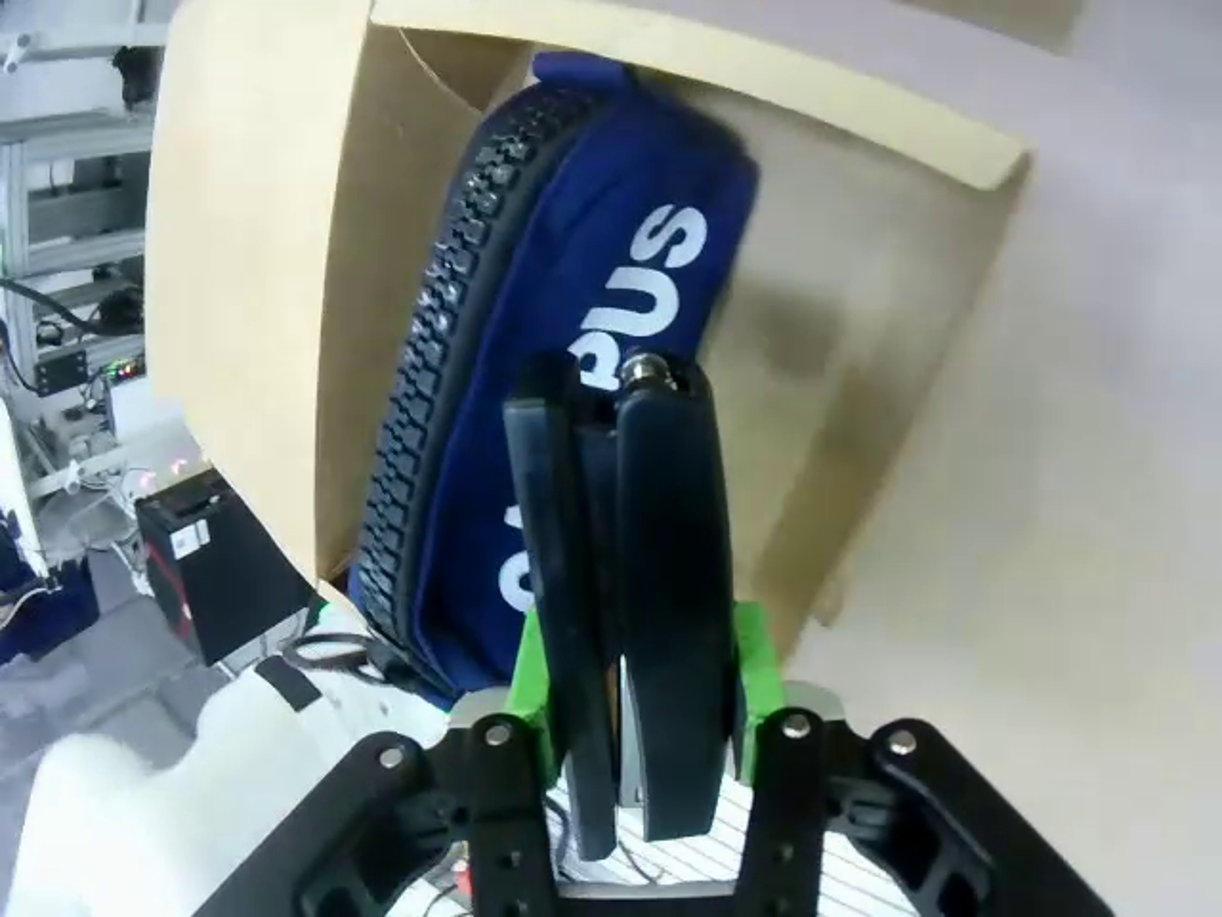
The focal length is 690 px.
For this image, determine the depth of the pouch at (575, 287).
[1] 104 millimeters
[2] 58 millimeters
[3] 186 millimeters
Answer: 3
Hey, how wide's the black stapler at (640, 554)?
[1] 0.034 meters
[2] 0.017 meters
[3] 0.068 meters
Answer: 1
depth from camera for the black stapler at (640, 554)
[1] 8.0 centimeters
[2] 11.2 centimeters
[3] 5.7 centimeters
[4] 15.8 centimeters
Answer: 2
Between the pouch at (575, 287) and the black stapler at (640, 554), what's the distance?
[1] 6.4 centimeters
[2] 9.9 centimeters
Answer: 2
